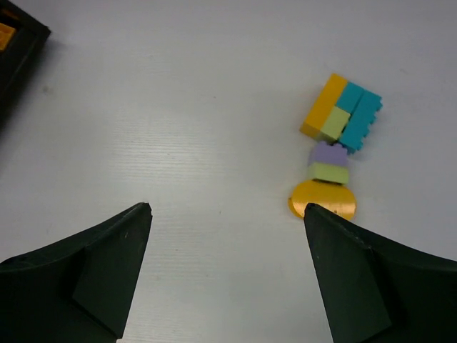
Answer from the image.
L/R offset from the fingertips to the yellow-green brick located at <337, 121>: 11.2 cm to the right.
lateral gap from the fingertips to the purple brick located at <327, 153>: 10.0 cm to the right.
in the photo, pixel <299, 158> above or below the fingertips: Above.
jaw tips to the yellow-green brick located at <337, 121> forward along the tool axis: 14.4 cm.
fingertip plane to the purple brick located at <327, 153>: 11.5 cm.
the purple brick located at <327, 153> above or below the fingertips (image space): Above.
